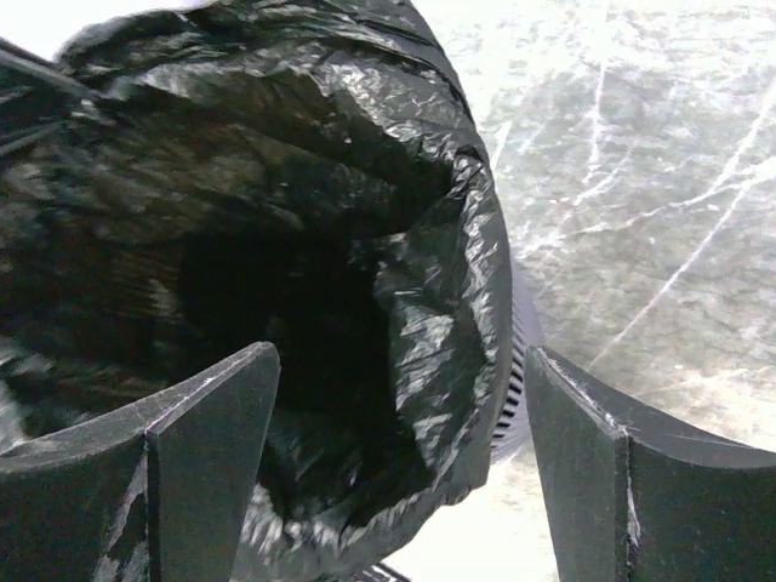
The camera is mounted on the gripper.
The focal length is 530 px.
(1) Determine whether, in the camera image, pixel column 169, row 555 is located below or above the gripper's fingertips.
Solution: below
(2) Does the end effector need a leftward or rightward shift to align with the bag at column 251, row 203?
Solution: left
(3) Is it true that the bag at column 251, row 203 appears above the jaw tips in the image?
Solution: yes
